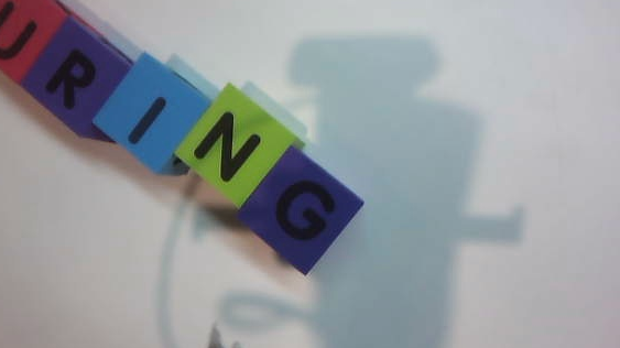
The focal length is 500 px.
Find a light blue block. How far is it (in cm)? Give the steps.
Location: (149, 115)
Opposite edges: (133, 153), (186, 83)
Span in pixels = √((186 - 133)² + (153 - 83)²) = 88 px
Physical span ≈ 5.0 cm
Distance = focal length × physical span / span in pixels = 500 × 5.0 / 88 = 28.4 cm
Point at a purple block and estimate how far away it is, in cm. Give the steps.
Location: (301, 208)
Opposite edges: (263, 180), (334, 238)
Span in pixels = √((334 - 263)² + (238 - 180)²) = 92 px
Physical span ≈ 4.9 cm
Distance = focal length × physical span / span in pixels = 500 × 4.9 / 92 = 26.6 cm
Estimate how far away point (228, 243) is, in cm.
32.4
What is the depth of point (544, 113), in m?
0.30
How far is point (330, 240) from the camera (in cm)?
26.3
